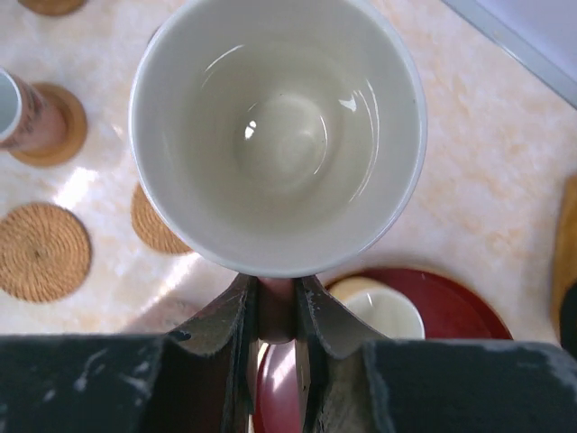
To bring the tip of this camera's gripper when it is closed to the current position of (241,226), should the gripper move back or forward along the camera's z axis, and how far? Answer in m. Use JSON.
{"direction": "back", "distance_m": 0.033}

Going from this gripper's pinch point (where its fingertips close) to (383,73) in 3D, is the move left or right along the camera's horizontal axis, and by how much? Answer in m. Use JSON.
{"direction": "right", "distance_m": 0.032}

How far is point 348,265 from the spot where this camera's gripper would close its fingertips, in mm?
256

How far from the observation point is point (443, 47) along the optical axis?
1.300 ft

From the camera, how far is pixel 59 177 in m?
0.382

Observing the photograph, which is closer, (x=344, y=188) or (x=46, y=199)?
(x=344, y=188)

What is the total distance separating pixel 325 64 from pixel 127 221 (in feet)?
1.095

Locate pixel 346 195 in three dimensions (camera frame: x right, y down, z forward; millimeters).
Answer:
(20, -8, 122)

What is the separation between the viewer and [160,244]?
38.5 cm

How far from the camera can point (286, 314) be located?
0.397ft

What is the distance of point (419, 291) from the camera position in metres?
0.398

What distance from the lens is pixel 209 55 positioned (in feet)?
0.349

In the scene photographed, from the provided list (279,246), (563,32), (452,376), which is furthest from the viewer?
(563,32)

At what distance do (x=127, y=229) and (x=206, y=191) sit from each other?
30.9 cm

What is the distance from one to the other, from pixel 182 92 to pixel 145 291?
0.331 metres

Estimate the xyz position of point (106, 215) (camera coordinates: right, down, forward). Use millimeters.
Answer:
(-199, -5, 385)

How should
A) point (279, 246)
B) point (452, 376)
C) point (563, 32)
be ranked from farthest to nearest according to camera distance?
point (563, 32) → point (279, 246) → point (452, 376)

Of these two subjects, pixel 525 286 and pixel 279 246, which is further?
pixel 525 286

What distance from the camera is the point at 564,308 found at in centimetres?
34.8

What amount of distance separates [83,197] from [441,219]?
1.312 ft

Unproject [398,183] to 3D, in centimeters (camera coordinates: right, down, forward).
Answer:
(3.2, -1.0, 10.2)

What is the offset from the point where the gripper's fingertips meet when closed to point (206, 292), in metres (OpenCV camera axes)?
(-0.088, 0.061, 0.243)

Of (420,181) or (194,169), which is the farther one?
(420,181)

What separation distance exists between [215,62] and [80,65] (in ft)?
1.175

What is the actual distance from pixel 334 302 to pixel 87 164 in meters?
0.377

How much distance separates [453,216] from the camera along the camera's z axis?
0.402 meters

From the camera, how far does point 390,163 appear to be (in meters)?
0.108
